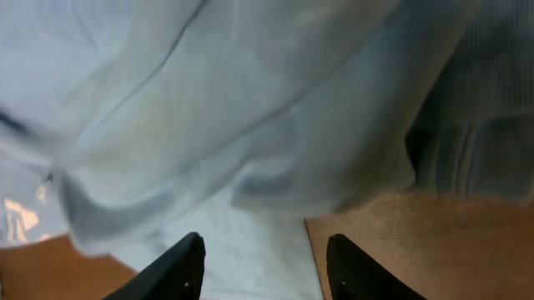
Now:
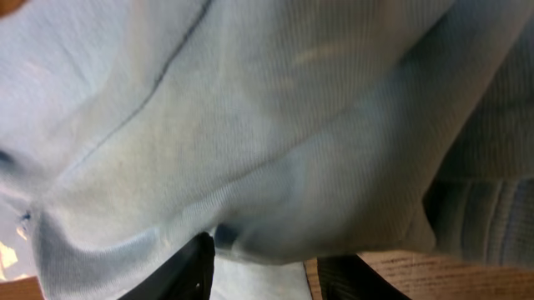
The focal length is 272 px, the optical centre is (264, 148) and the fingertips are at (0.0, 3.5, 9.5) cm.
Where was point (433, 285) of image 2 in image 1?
[412, 219]
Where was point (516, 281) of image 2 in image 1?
[478, 206]
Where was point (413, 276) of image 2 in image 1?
[396, 213]
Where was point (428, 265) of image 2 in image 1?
[409, 202]
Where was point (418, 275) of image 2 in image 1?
[400, 212]
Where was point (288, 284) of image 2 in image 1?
[288, 231]
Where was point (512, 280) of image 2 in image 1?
[475, 206]
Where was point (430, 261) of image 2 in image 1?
[411, 198]
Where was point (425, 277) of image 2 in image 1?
[406, 213]
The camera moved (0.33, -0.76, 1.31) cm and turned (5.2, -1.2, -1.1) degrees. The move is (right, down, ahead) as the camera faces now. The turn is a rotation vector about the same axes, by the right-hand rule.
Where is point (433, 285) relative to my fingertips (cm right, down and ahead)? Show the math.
Same point in image 1: (412, 219)
Lens distortion: small
Corrected for the turn = (412, 219) rotated by (-5.2, 1.2, 1.1) degrees = (422, 250)
Parallax in y = 250 - 285 = -35 px
Pixels from centre = 250 - 148 = 102 px
Depth = (focal length · move down - pixels from centre · move ahead) / parallax = (272 · (-0.76) - 102 · 1.31) / (-35) = (-206.72 - 133.62) / (-35) = -340.34 / (-35) = 9.7 cm
Right of the camera = (x - centre x) · depth / focal length = (433 - 264) · 9.7 / 272 = 6.0 cm
Down from the camera = (y - centre y) · depth / focal length = (285 - 148) · 9.7 / 272 = 4.9 cm
From the fingertips = (right, down, depth) - fingertips = (6.0, 4.9, 9.7) - (0.0, 3.5, 9.5) = (6.0, 1.4, 0.2) cm
Between the fingers? no
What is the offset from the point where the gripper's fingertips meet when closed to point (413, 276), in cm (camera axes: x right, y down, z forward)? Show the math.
Same point in image 1: (396, 213)
Lens distortion: small
Corrected for the turn = (396, 213) rotated by (-5.2, 1.2, 1.1) degrees = (405, 243)
Parallax in y = 243 - 276 = -33 px
Pixels from centre = 243 - 148 = 95 px
Depth = (focal length · move down - pixels from centre · move ahead) / parallax = (272 · (-0.76) - 95 · 1.31) / (-33) = (-206.72 - 124.45) / (-33) = -331.17 / (-33) = 10.0 cm
Right of the camera = (x - centre x) · depth / focal length = (413 - 264) · 10.0 / 272 = 5.5 cm
Down from the camera = (y - centre y) · depth / focal length = (276 - 148) · 10.0 / 272 = 4.7 cm
From the fingertips = (right, down, depth) - fingertips = (5.5, 4.7, 10.0) - (0.0, 3.5, 9.5) = (5.5, 1.2, 0.5) cm
Between the fingers? no
